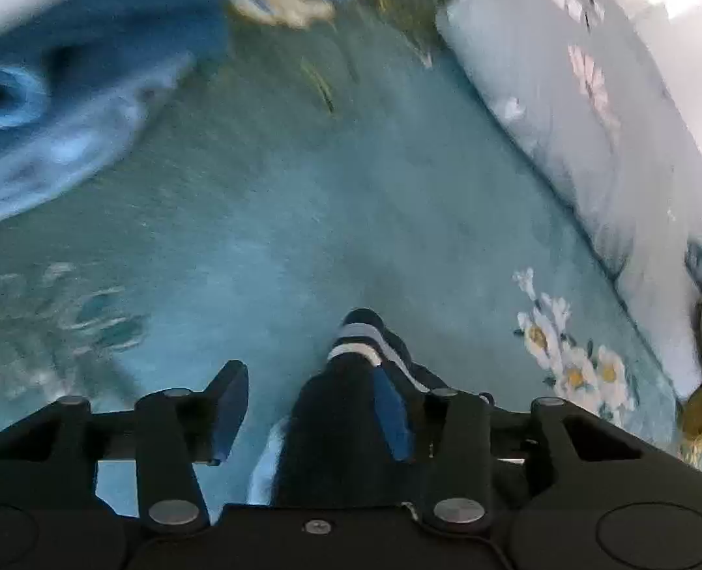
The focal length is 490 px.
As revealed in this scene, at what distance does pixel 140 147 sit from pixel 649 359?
0.591 meters

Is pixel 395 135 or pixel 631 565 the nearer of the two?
pixel 631 565

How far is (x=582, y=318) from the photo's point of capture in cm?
44.2

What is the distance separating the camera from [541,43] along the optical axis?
46.1 centimetres

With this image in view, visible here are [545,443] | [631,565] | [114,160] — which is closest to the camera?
[631,565]

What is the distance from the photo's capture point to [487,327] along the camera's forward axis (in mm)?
348

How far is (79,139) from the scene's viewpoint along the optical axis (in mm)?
197

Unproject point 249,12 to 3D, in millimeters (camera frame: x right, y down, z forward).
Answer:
(-71, -194, 305)

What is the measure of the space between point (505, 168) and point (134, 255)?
1.144 feet

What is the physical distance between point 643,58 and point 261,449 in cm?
129.8

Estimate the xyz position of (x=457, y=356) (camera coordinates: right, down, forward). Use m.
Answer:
(0.071, 0.048, 0.318)

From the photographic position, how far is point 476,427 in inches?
3.56

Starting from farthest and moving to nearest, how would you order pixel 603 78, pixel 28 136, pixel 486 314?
pixel 603 78, pixel 486 314, pixel 28 136

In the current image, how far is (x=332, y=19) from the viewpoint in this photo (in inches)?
14.09

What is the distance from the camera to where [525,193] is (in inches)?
17.51

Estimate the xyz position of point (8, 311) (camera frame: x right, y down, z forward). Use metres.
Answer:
(-0.139, 0.013, 0.163)

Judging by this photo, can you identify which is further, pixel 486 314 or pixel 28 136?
pixel 486 314

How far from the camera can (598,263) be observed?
502 millimetres

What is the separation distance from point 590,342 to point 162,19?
447 mm

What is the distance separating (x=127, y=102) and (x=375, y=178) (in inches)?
6.66

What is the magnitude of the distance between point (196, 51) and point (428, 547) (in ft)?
0.833

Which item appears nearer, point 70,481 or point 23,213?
point 70,481

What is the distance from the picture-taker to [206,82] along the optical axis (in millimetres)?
262
